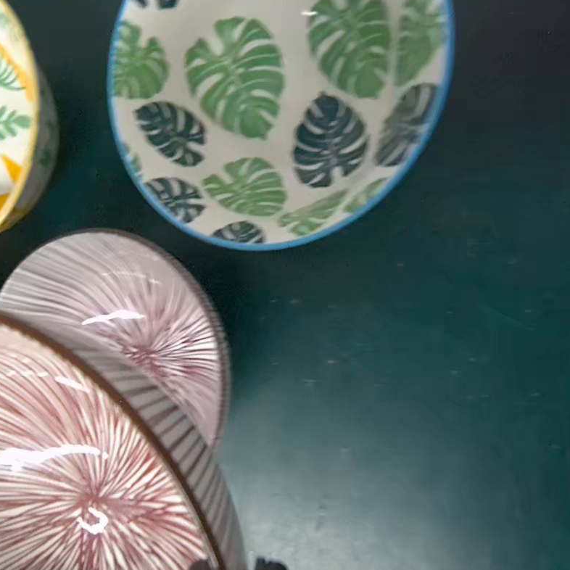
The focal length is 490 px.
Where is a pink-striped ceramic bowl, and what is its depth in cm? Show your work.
Pixel: (98, 286)
Edge pixels: (36, 251), (229, 375)
Size in pixels = √((229 − 36)² + (375 − 251)²) = 229 px
Physical size ≈ 9.1 cm
Distance = focal length × physical size / size in pixels = 490 × 9.1 / 229 = 19.5 cm
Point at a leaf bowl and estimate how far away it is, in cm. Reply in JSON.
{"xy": [281, 45], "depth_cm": 21.5}
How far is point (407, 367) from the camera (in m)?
0.22
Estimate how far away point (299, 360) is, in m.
0.23
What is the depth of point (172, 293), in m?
0.19
